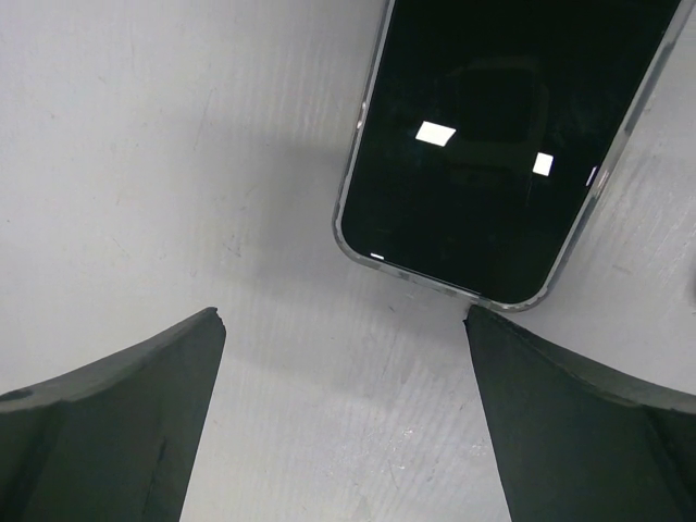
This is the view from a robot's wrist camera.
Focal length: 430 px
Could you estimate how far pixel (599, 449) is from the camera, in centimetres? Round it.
approximately 7cm

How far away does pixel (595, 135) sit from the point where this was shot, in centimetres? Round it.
approximately 12cm

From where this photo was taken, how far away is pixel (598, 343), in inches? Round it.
approximately 6in

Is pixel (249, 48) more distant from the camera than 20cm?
no

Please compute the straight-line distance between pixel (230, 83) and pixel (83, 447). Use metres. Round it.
approximately 0.12m

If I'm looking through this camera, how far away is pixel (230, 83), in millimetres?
approximately 150mm

